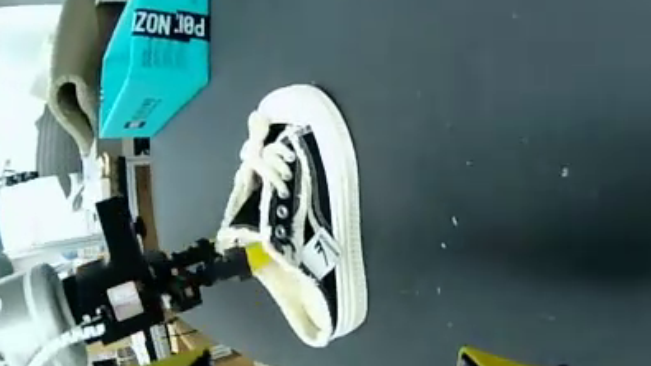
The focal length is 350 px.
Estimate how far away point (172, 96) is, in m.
0.557
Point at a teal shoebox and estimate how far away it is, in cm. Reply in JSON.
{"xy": [155, 60], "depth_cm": 46.2}
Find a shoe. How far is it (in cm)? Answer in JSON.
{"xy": [295, 195], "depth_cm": 30.3}
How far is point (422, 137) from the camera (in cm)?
27.5
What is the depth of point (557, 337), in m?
0.207
